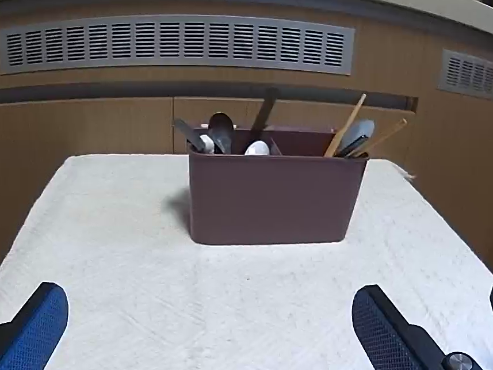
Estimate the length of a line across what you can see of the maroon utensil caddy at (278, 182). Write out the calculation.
Physical size ≈ 13.0 cm
Edge pixels: (278, 129), (278, 243)
Size in the image = 243 - 129 = 114 px
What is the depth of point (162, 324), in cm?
27.8
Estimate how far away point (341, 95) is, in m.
0.566
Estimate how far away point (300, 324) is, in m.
0.280
